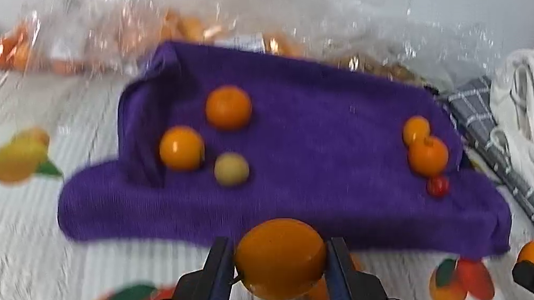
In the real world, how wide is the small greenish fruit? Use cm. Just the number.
2.7
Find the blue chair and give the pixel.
Not in the image
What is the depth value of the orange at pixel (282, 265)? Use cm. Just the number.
11.0
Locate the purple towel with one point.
(309, 177)
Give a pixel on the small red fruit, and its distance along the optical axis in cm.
(439, 186), 29.0 cm
